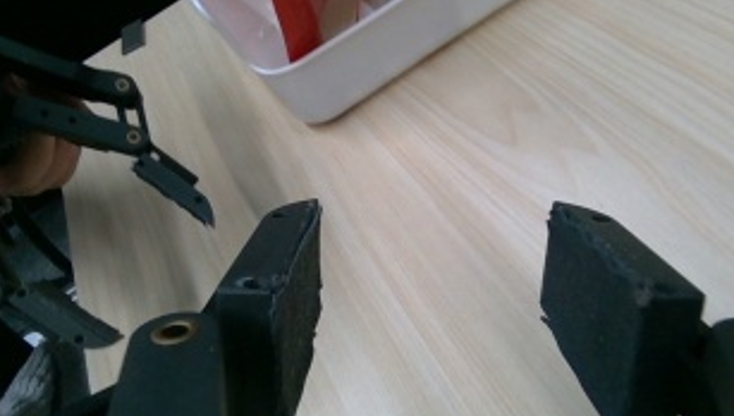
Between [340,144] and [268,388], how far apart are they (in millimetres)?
225

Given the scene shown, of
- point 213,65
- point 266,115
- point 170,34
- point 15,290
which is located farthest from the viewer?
point 170,34

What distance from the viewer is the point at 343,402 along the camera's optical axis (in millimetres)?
209

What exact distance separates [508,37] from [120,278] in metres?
0.257

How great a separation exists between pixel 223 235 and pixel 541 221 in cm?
16.6

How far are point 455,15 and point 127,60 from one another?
0.298 m

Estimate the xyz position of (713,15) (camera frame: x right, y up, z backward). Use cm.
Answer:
(16.9, 9.4, -24.6)

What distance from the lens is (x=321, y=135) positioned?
300 mm

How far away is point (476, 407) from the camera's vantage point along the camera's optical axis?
18.9 centimetres

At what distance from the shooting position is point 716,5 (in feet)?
0.813

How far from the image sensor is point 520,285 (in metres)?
0.208

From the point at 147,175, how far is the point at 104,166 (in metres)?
0.176

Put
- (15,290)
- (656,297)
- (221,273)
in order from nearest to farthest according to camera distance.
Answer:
(656,297) → (15,290) → (221,273)

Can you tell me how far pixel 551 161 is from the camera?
23.4 cm

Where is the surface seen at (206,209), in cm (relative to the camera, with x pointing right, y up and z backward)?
(-6.8, 0.0, -22.4)

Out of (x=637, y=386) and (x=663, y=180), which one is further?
(x=663, y=180)

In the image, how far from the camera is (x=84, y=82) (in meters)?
0.213

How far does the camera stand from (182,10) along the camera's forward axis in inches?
17.97

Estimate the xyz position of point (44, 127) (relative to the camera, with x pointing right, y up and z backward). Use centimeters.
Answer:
(-12.9, 3.2, -21.0)

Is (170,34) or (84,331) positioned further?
(170,34)

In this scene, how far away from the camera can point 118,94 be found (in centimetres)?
21.6

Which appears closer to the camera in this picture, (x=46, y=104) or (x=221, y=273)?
(x=46, y=104)
